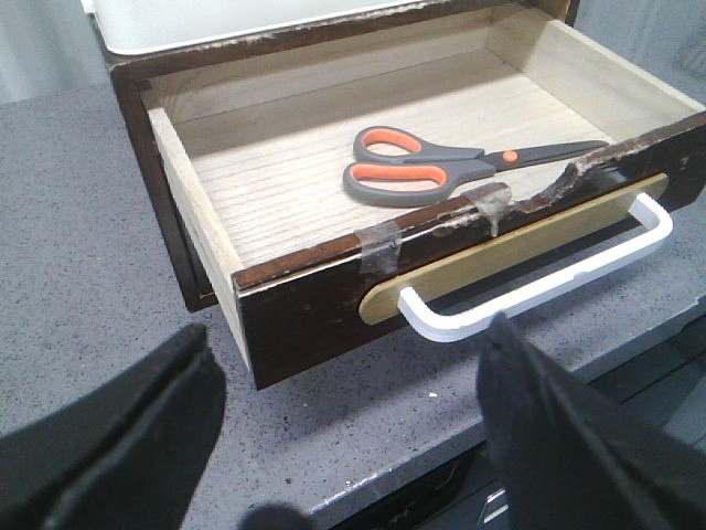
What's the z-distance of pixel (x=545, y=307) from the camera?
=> ~0.433 metres
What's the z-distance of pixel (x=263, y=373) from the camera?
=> ~0.258 metres
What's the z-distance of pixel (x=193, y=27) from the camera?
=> ~0.306 metres
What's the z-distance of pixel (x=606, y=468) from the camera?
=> ~0.070 metres
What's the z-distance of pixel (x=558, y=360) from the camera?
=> ~0.397 metres
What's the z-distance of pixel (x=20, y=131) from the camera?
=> ~0.636 metres
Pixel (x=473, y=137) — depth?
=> ~0.397 metres
